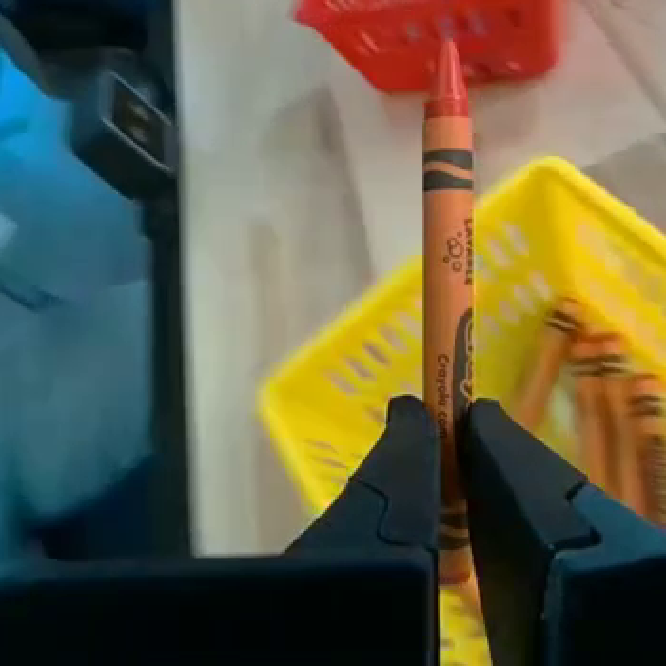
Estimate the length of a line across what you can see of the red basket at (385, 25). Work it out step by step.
Physical size ≈ 10.0 cm
Edges: (322, 36), (560, 36)
Apparent size = 560 - 322 = 238 px
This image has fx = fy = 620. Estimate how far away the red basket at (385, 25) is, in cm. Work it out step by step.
Depth = focal length · physical size / apparent size = 620 · 10.0 / 238 = 26.1 cm
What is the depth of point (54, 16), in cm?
116.0
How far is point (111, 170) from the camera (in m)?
0.307
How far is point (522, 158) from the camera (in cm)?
25.6
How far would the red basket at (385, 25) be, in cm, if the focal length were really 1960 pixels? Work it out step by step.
Depth = focal length · physical size / apparent size = 1960 · 10.0 / 238 = 82.4 cm
